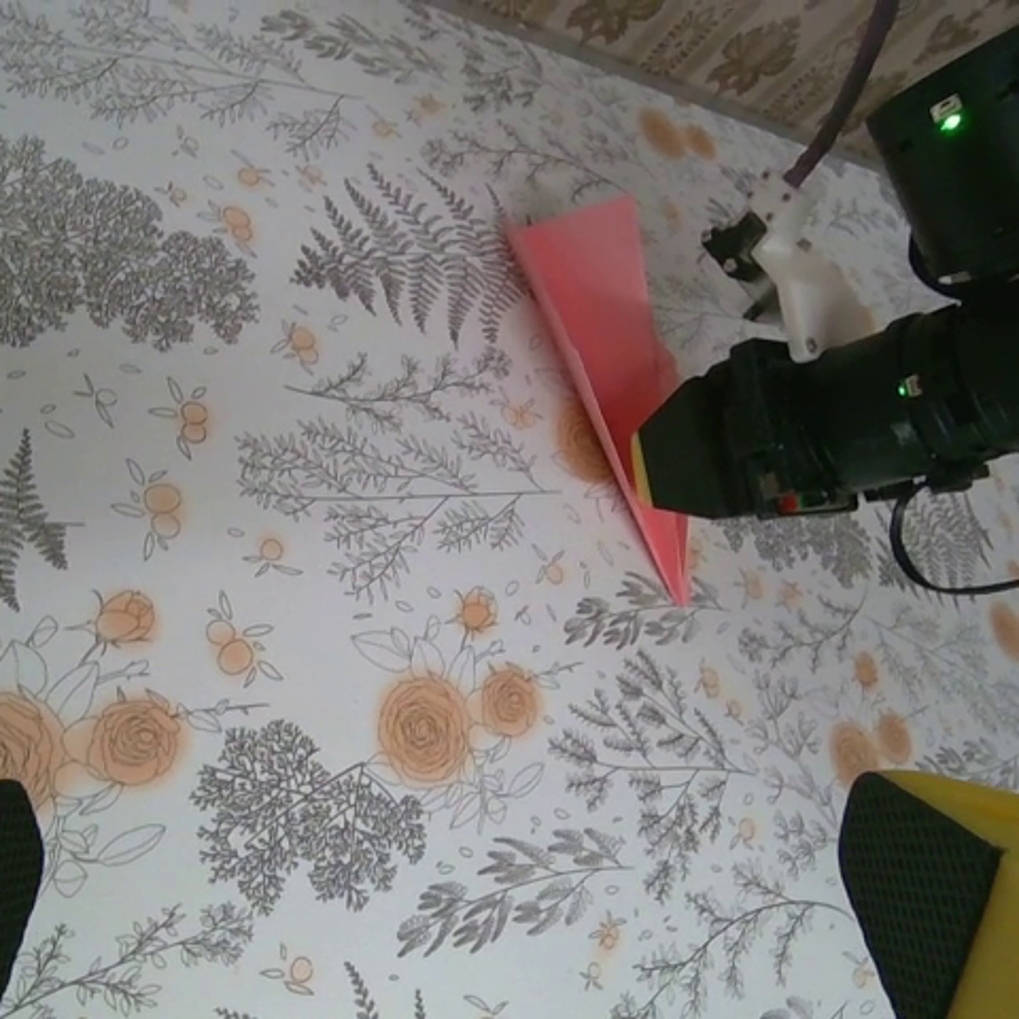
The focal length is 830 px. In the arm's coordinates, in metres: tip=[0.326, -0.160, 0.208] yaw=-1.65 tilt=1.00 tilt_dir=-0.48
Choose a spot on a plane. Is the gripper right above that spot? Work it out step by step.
Plane: pixel (595, 319)
Spot straight below the gripper: (108, 864)
Gap right in the picture ≈ 0.195 m
Gap up in the picture ≈ 0.252 m
Picture right, in the arm's axes = (cos(yaw), sin(yaw)) = (cos(-1.65), sin(-1.65)) = (-0.079, -0.997)
Picture up, in the arm's axes = (-sin(yaw), cos(yaw)) = (0.997, -0.079)
Move = gap right · picture right + gap up · picture up = 0.195 · (-0.079, -0.997) + 0.252 · (0.997, -0.079) = (0.236, -0.214) m
Goal = tip + move = (0.326, -0.160) + (0.236, -0.214) = (0.562, -0.374) m
Length of the move = √(0.236² + (-0.214)²) = 0.319 m
Lined up (within 0.02 m)? 0.319 ≥ 0.02, so no
